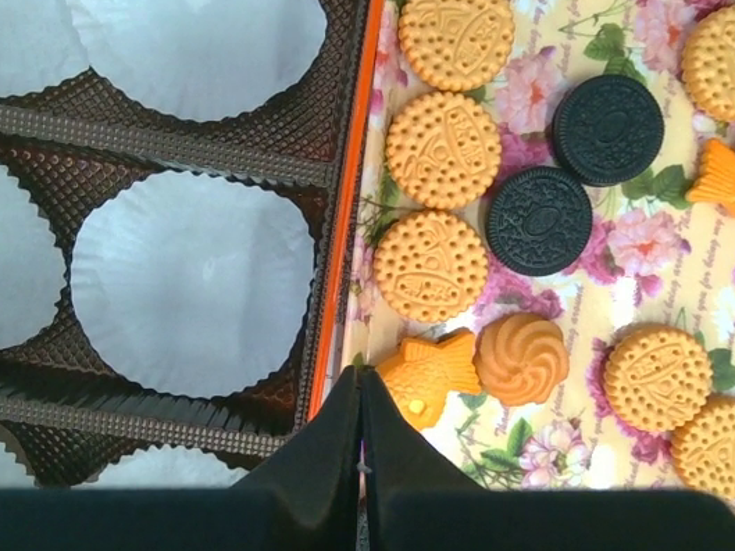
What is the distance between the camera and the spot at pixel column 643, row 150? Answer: 9.9 in
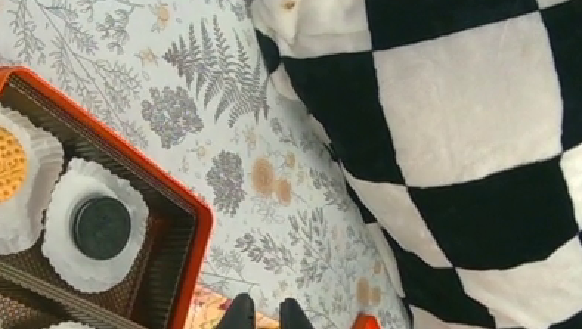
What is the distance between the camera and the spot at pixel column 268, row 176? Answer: 26.1 in
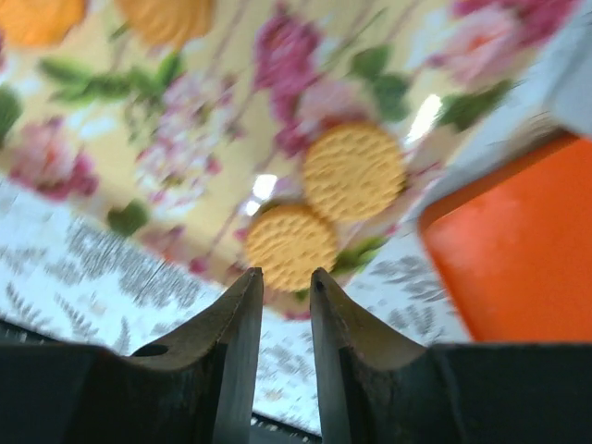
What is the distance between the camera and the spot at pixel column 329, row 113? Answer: 7.3 in
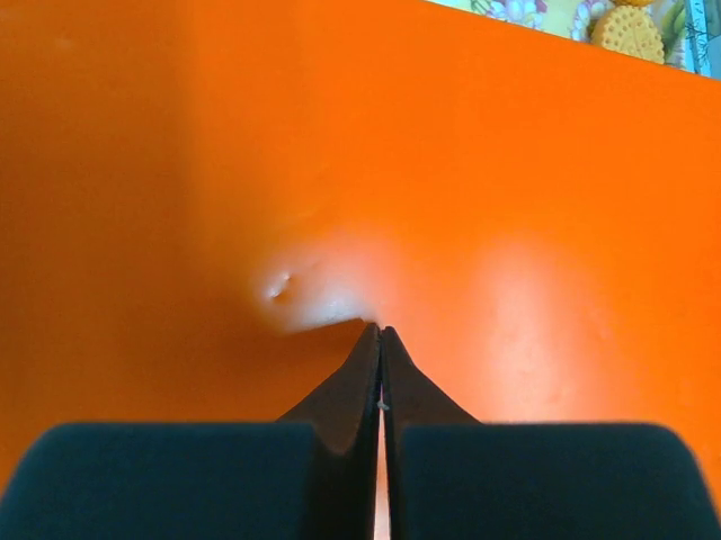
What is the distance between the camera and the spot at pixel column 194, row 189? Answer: 5.2 in
